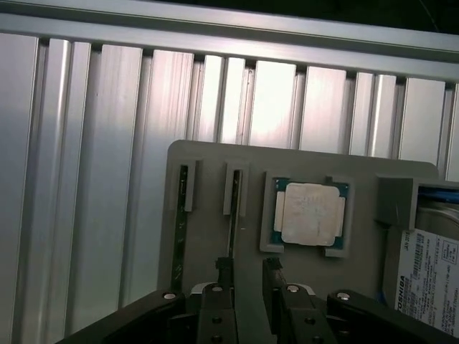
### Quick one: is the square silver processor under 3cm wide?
no

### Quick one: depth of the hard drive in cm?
15.9cm

